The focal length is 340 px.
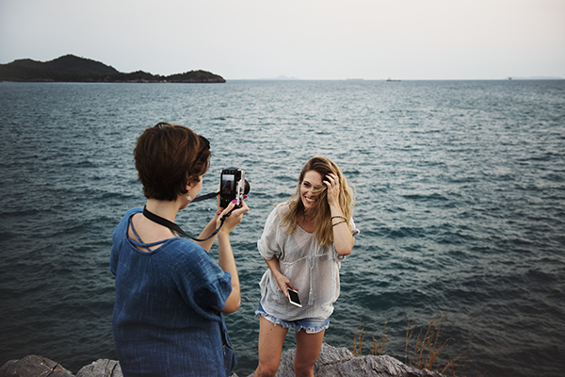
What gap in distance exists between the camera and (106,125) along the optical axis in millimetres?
37312

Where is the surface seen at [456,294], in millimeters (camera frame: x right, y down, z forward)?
(4977, 3035, 9656)

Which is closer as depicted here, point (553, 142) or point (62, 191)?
point (62, 191)

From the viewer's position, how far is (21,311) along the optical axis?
8633mm

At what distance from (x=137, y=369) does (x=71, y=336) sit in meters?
8.18

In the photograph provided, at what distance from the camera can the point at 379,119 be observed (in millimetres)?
47938

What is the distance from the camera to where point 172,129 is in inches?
60.1

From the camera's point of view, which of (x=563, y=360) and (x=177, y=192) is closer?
(x=177, y=192)

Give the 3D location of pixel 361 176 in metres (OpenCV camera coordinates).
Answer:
(4.77, -0.71, 20.44)

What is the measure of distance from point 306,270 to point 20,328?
8606mm

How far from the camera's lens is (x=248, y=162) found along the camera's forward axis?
23.0 m

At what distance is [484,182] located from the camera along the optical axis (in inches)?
742

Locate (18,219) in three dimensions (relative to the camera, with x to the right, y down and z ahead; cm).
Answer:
(-1057, 122, 1348)

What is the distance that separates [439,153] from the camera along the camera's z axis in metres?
25.8

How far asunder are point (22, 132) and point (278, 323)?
122 feet

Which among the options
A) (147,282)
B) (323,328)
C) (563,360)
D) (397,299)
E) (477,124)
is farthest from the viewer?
(477,124)

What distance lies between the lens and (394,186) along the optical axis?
730 inches

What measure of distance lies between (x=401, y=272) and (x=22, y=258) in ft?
40.0

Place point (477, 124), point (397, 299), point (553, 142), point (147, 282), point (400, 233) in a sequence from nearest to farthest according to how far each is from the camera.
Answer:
point (147, 282) < point (397, 299) < point (400, 233) < point (553, 142) < point (477, 124)

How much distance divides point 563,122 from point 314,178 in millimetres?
48856

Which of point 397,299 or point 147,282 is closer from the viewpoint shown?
point 147,282

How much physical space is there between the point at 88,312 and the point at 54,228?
5.82m

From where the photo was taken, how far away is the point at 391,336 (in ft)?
27.0
